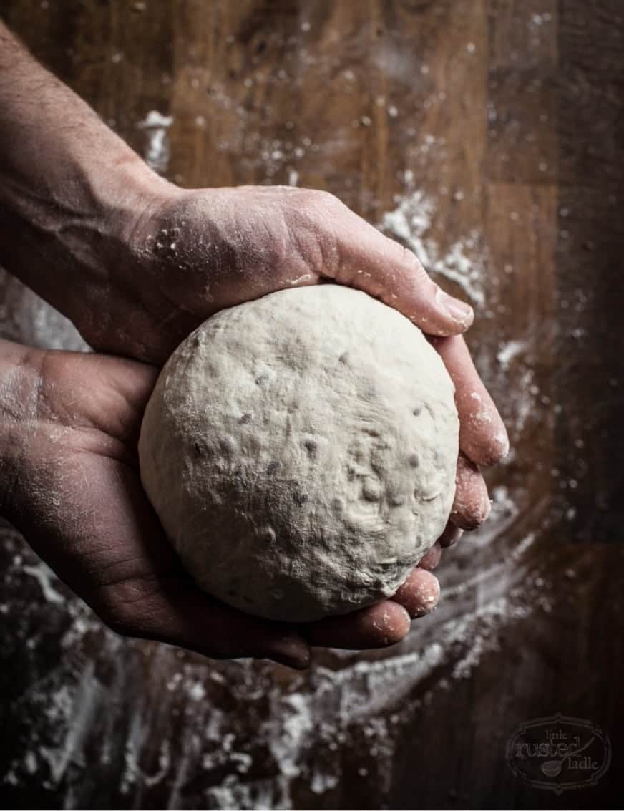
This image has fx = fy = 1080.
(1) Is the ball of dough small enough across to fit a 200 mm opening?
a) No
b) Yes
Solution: b
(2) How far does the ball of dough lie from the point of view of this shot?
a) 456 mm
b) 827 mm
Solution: a
